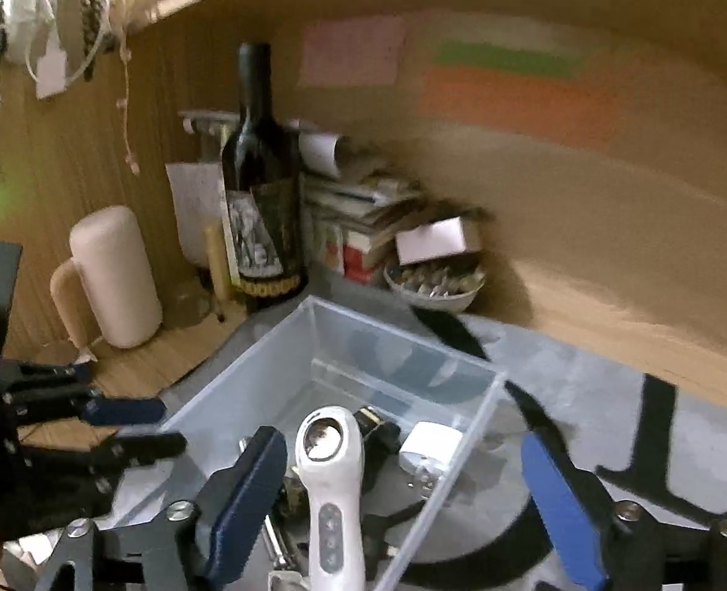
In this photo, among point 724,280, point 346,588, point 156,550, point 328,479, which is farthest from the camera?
point 724,280

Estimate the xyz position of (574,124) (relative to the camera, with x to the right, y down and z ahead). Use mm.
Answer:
(200, -175, 308)

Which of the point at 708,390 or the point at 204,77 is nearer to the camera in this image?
the point at 708,390

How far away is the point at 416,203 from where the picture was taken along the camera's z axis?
1.382 ft

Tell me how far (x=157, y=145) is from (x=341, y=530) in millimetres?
456

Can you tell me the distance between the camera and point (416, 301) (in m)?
0.383

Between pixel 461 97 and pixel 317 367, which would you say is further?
pixel 461 97

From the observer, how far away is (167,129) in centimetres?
40.5

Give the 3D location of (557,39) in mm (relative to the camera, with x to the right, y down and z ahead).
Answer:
(175, -256, 274)

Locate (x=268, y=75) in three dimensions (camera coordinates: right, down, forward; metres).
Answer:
(-0.088, -0.197, 0.294)

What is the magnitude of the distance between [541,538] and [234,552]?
227mm

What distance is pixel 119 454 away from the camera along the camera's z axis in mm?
157

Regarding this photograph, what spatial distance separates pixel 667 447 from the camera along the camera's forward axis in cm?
24.0

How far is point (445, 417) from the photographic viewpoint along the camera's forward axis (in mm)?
280

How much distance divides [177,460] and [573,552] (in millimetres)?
288

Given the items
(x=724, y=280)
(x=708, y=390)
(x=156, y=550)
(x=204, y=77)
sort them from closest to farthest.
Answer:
(x=156, y=550) → (x=724, y=280) → (x=708, y=390) → (x=204, y=77)

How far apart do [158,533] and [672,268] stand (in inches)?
17.37

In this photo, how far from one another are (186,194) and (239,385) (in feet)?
0.991

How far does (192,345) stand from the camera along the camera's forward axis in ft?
1.309

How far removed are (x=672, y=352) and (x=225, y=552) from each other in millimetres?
463

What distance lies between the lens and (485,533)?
0.209 metres

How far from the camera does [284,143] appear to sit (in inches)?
12.80
